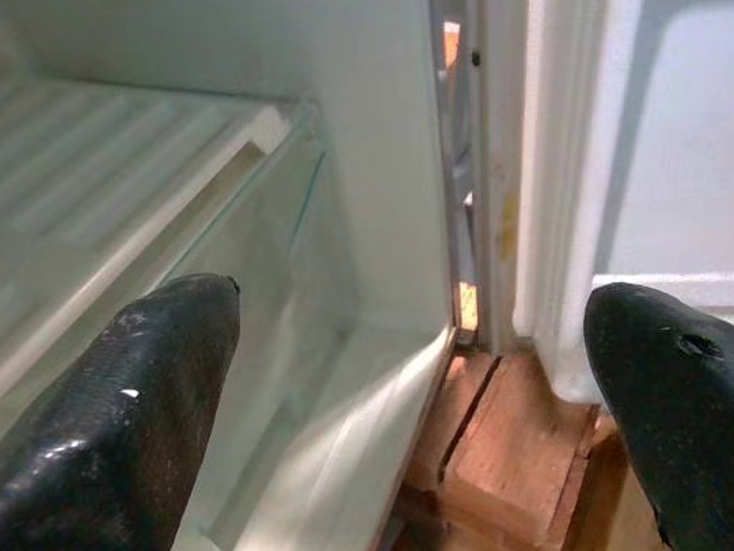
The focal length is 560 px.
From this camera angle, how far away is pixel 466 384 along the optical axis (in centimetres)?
50.8

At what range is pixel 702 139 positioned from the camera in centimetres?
30.7

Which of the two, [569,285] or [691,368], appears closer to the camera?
[691,368]

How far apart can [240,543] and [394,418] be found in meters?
0.143

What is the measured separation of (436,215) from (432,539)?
15.08 inches

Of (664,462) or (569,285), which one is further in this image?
(569,285)

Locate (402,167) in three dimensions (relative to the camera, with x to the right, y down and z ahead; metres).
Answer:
(0.024, -0.074, 0.377)

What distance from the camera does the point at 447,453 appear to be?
0.479 m

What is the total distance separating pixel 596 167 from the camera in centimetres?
24.2

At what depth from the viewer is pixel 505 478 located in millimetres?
454

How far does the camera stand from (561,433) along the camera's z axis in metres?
0.472

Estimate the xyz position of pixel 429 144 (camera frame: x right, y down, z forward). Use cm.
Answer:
(4.0, -8.6, 35.7)

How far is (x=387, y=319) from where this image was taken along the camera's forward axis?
49.8 centimetres

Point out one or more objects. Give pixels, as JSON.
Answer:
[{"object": "glass-fronted drawer", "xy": [280, 257]}]

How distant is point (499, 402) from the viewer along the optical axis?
0.493m

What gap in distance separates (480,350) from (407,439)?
0.124 m

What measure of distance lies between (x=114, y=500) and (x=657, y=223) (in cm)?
37.5

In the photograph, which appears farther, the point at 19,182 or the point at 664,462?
the point at 19,182
